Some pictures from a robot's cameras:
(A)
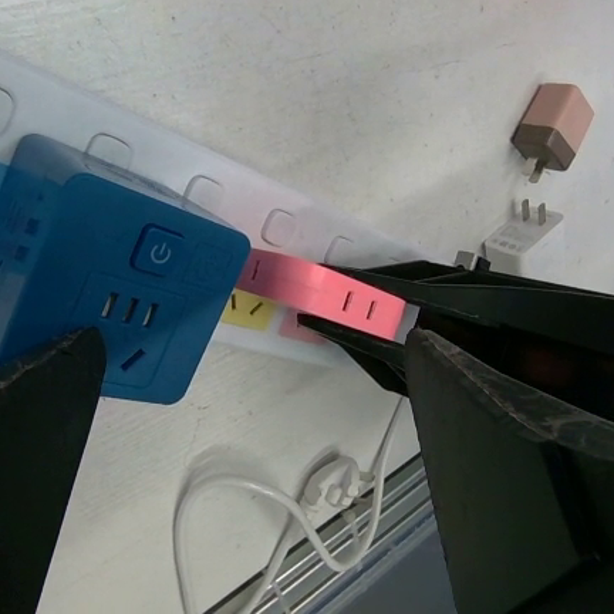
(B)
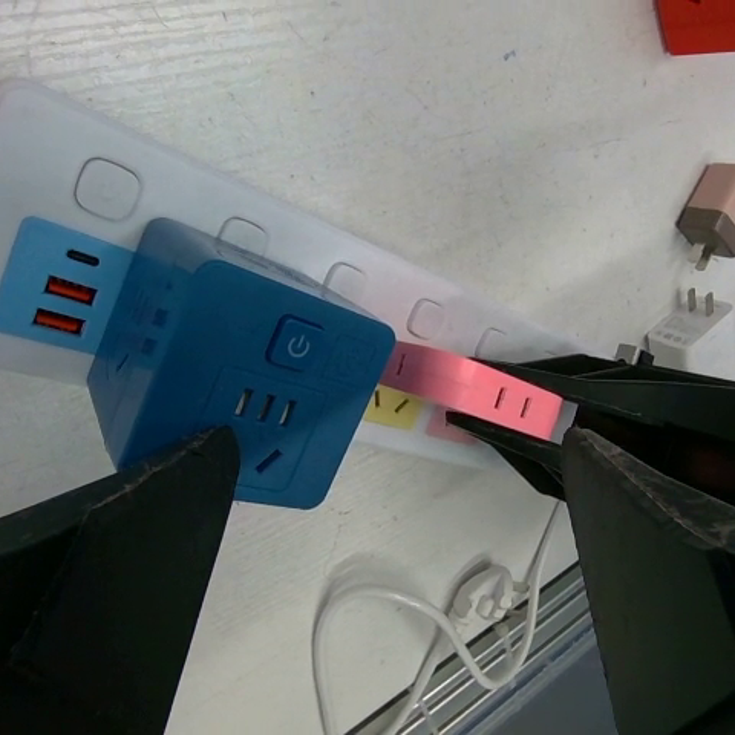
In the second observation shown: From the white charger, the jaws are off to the left as seen in the photo.
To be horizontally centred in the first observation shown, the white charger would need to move left.
